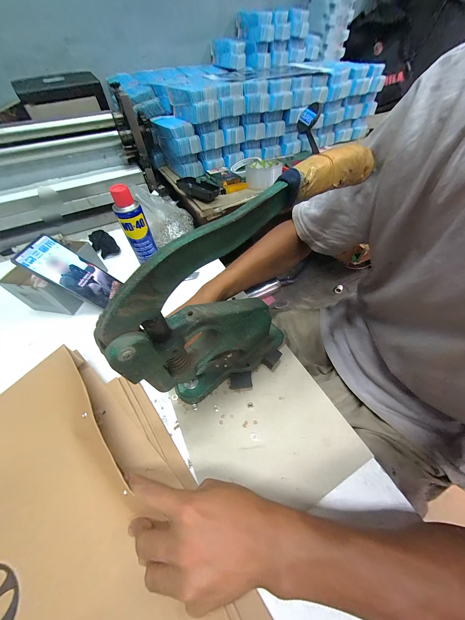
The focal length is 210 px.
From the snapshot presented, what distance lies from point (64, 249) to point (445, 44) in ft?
5.493

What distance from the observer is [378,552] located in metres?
0.174

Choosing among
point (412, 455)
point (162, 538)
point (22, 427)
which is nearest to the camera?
point (162, 538)

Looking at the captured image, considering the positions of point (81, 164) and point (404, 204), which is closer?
point (404, 204)

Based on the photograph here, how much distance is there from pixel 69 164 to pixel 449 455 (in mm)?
988

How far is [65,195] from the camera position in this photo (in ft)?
1.621

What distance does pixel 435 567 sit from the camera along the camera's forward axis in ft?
0.560

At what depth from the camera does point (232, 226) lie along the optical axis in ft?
0.525

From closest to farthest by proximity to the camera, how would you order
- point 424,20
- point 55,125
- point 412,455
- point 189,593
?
point 189,593, point 412,455, point 55,125, point 424,20

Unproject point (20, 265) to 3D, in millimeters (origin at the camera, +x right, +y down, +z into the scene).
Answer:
(-352, -74, 341)

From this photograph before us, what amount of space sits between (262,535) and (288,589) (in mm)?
39

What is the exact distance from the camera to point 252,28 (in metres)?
0.716

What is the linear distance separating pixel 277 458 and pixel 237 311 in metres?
0.200

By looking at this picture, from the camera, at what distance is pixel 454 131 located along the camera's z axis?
183mm

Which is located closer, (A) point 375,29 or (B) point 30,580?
(B) point 30,580

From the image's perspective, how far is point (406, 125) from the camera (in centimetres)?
20.7

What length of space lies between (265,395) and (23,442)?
1.058 feet

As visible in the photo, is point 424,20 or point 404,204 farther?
point 424,20

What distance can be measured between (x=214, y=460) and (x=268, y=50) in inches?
48.21

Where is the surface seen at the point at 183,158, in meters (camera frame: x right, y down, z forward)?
(-0.133, -0.412, 0.560)

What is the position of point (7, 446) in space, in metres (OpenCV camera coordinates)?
(-0.281, 0.171, 0.256)

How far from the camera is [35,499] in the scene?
9.43 inches

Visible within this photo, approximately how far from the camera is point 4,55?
2.067 feet
